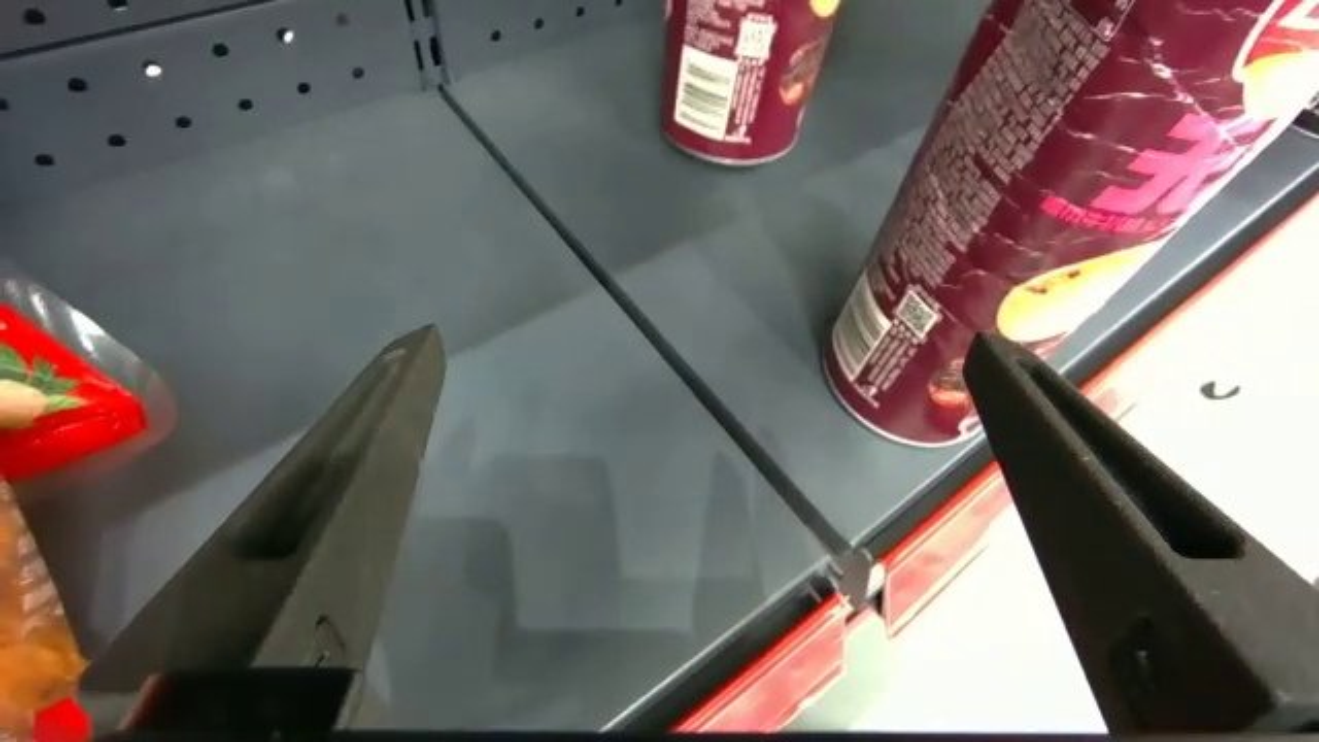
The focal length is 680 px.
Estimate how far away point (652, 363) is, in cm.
25.1
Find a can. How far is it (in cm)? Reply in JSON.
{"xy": [1120, 99], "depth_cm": 13.3}
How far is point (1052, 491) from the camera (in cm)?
9.9
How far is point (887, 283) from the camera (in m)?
0.209
